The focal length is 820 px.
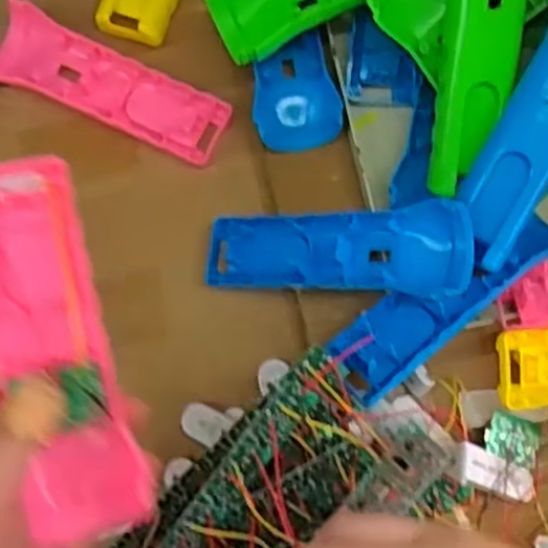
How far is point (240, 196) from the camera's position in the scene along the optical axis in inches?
20.41

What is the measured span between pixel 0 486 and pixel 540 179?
29.6 centimetres

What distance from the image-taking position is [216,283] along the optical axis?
49.1 centimetres

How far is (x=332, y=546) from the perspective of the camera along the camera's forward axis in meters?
0.233

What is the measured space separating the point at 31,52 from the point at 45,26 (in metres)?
0.018

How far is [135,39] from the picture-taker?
20.18 inches

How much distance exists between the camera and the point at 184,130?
50.8cm

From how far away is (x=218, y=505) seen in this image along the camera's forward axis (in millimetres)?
383

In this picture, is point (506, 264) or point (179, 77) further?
point (179, 77)

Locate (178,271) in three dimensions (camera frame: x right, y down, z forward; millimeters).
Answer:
(-58, -1, 511)

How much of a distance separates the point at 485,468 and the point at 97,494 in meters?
0.217

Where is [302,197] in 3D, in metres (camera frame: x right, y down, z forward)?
(0.018, -0.047, 0.505)

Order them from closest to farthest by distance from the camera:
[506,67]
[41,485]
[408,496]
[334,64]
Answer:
[41,485] < [408,496] < [506,67] < [334,64]

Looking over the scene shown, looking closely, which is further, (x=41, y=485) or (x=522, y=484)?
(x=522, y=484)

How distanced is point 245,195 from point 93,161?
0.099 m

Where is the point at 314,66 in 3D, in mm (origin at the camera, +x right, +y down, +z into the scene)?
(25, -122, 489)

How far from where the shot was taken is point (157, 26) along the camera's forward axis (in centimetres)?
51.4

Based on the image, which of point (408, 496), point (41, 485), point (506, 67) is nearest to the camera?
point (41, 485)

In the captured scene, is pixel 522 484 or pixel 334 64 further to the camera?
pixel 334 64

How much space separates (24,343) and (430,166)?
0.242m

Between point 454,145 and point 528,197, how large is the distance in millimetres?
49

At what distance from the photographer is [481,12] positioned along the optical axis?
41.7 centimetres

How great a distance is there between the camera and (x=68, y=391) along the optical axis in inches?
12.67
